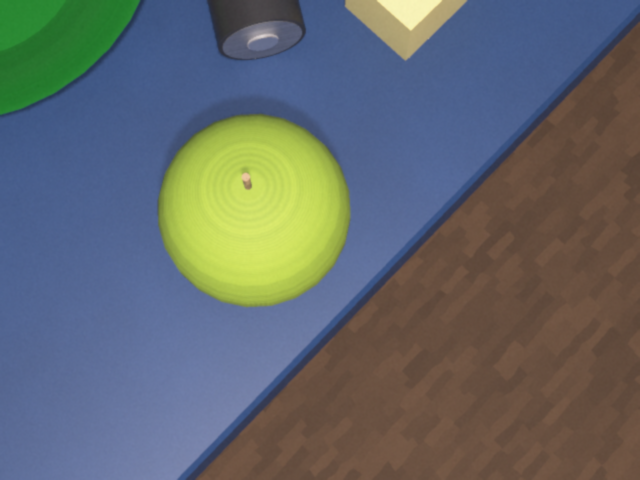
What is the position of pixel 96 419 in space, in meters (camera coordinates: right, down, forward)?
(-0.079, 0.063, 0.385)

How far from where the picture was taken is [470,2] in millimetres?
420

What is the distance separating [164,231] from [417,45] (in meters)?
0.12

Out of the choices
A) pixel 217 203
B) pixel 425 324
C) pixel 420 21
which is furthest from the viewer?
pixel 425 324

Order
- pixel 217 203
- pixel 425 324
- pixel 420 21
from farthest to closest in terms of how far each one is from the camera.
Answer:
pixel 425 324 → pixel 420 21 → pixel 217 203

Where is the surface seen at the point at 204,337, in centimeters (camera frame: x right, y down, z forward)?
(-4.1, 3.5, 39.1)

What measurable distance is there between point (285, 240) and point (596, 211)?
1.04 m

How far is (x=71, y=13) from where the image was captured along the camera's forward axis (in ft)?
1.35

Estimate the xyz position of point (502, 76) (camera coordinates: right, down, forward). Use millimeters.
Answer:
(69, -62, 413)

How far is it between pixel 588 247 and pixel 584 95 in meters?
0.20

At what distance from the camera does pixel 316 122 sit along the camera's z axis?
409mm

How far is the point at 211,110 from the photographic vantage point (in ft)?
1.35

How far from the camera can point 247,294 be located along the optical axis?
1.158 feet

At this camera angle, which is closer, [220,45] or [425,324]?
[220,45]

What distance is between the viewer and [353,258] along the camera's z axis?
39.7cm

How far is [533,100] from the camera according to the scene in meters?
0.41

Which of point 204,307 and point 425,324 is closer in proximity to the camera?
point 204,307

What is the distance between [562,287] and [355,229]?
3.117 ft

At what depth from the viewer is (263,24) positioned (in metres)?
0.39

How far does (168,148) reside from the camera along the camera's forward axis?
407 mm

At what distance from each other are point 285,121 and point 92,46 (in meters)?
0.09

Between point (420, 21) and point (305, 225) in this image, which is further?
point (420, 21)

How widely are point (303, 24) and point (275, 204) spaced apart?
8.6cm
